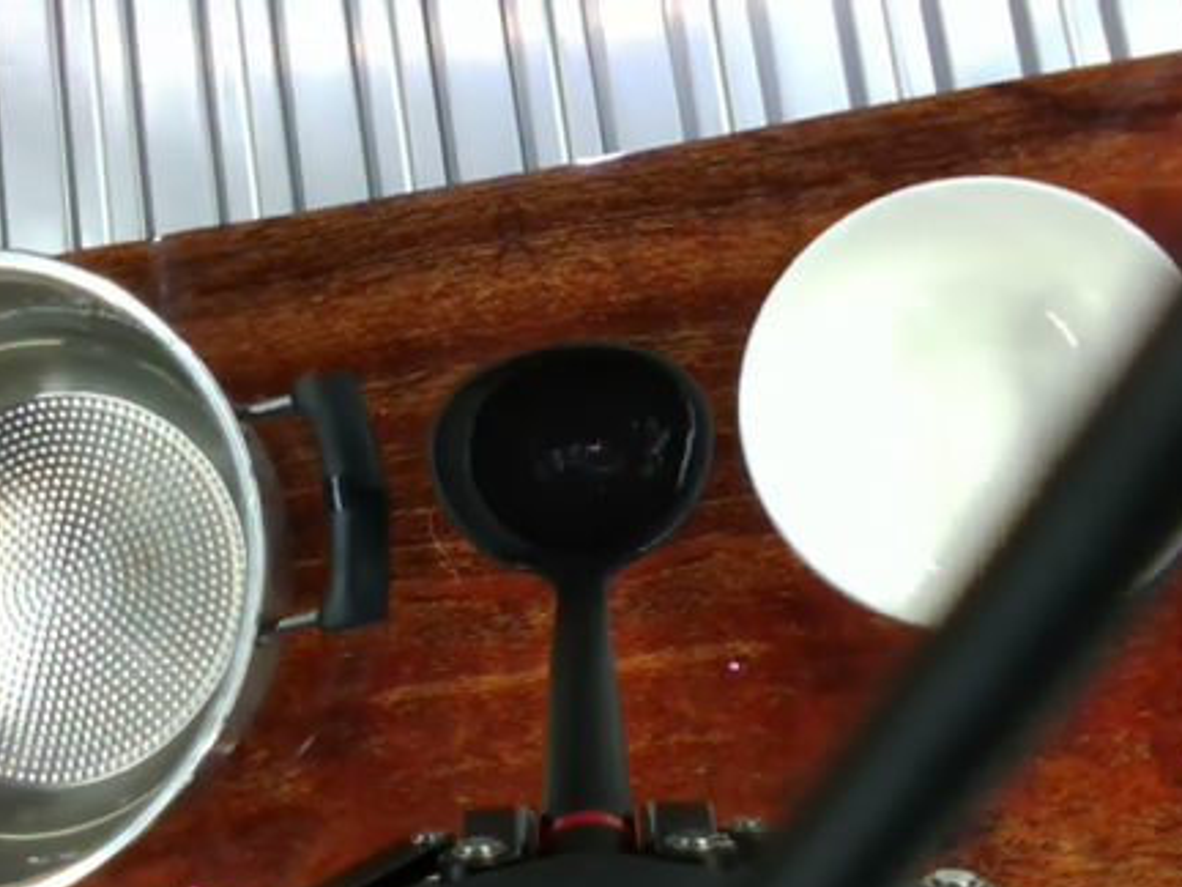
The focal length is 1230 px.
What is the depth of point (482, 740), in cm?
58.3
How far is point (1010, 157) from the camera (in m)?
0.580
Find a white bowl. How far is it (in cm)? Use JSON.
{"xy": [953, 324], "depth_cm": 55.9}
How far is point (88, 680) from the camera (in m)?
0.595
